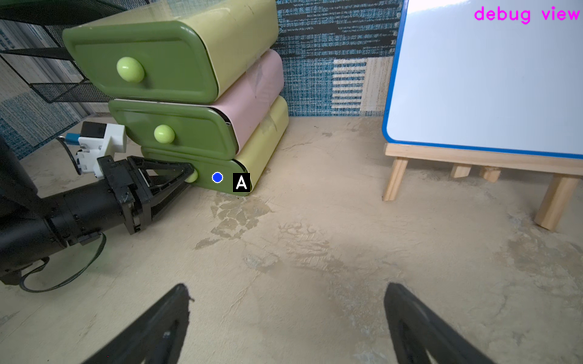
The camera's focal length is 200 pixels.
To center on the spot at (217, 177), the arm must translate left.
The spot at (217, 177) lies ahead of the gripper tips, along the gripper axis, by 23.4 cm.
